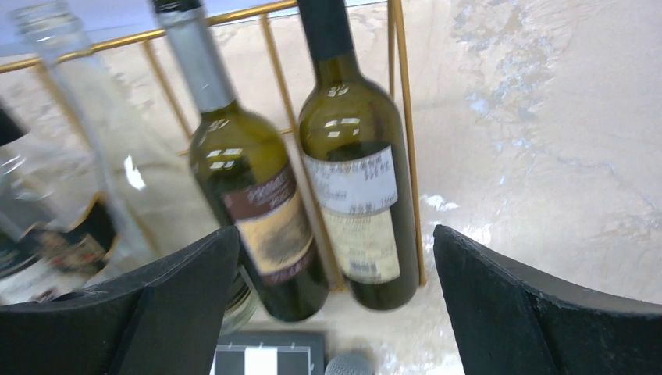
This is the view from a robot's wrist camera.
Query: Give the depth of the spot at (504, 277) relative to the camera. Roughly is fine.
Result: Somewhere near 9 cm.
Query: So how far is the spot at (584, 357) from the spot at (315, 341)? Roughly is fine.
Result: Roughly 32 cm in a straight line.
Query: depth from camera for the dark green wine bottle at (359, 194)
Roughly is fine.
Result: It's roughly 23 cm from the lens.
